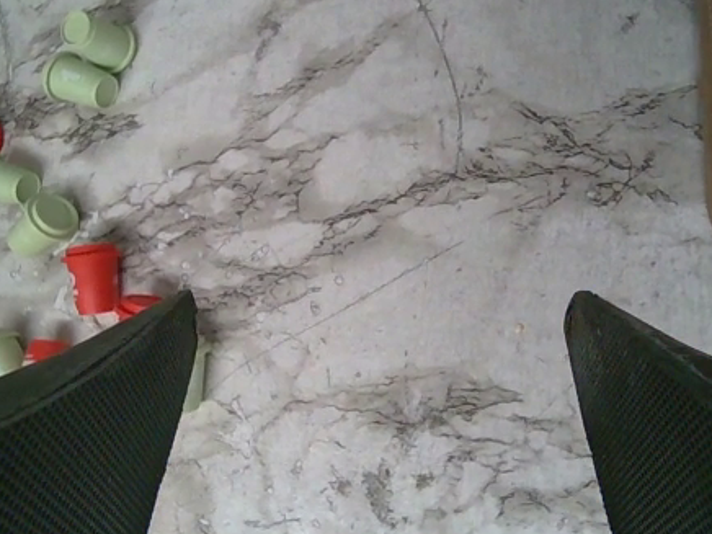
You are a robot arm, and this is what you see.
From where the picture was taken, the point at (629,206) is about 31.2cm away.
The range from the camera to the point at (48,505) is 8.8cm.
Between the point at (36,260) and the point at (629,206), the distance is 39.5cm.
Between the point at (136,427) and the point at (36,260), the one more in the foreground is the point at (136,427).
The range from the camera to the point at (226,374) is 39.4cm.
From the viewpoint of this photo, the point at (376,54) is 37.6cm away.
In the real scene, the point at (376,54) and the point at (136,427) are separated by 30.6cm, point to point.
